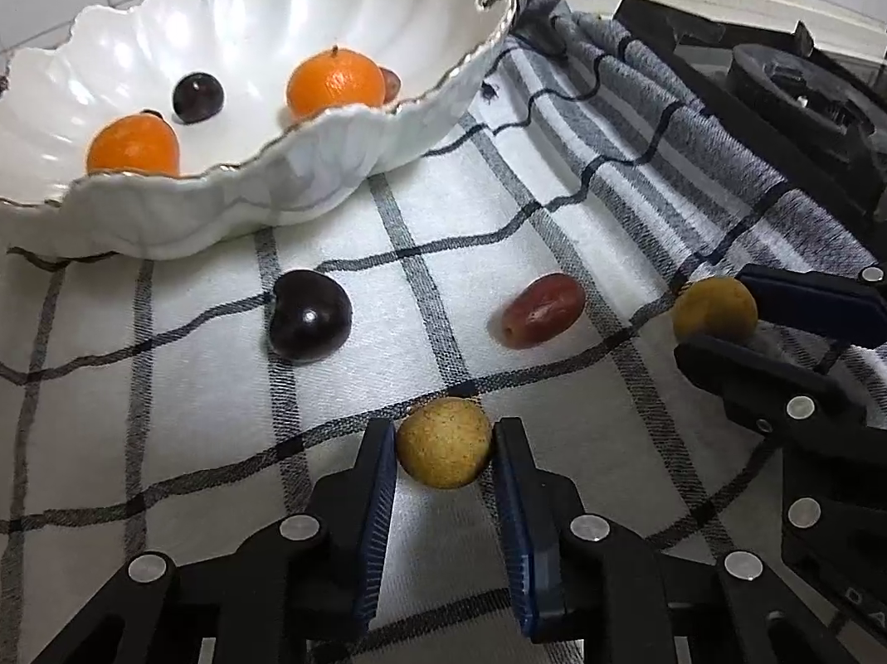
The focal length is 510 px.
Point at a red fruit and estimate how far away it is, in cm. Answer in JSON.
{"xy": [543, 309], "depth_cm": 16.0}
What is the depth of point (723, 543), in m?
0.12
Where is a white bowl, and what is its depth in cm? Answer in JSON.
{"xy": [217, 204], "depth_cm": 13.7}
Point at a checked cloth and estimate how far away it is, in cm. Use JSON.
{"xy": [76, 403], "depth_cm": 14.2}
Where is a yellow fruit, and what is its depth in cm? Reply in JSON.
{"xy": [445, 444], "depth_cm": 11.0}
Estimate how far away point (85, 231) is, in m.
0.13
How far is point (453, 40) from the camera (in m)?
0.24
